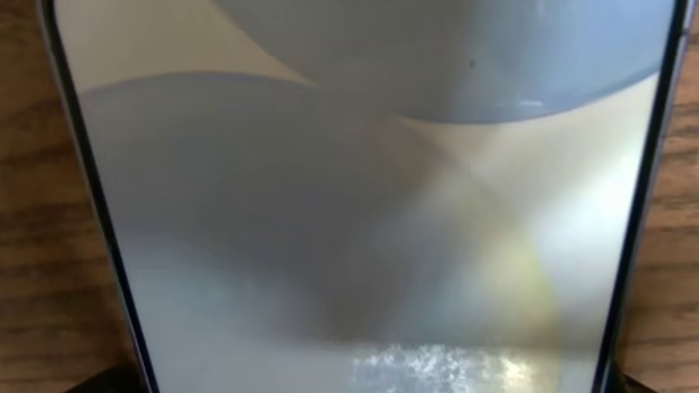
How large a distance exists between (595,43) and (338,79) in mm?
33

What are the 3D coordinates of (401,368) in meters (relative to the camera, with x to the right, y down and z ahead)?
(0.009, 0.029, 0.086)

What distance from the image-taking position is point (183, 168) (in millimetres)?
74

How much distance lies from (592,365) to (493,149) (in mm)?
43

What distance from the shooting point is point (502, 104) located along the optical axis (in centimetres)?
6.8

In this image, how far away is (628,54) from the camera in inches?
2.54

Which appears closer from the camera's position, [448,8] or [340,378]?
[448,8]

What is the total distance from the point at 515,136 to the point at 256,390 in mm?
61

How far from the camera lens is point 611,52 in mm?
65

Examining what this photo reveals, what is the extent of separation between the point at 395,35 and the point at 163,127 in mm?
34

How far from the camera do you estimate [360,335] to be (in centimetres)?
8.3

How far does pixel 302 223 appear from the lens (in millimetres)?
76

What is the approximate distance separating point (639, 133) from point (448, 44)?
0.029m

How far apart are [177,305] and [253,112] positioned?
0.035 metres

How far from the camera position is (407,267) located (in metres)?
0.078

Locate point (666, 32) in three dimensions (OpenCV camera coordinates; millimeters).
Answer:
(40, -21, 64)

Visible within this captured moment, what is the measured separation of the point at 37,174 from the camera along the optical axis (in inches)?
3.15

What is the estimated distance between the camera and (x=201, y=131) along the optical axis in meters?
0.071

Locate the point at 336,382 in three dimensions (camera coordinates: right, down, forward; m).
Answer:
(-0.002, 0.032, 0.088)
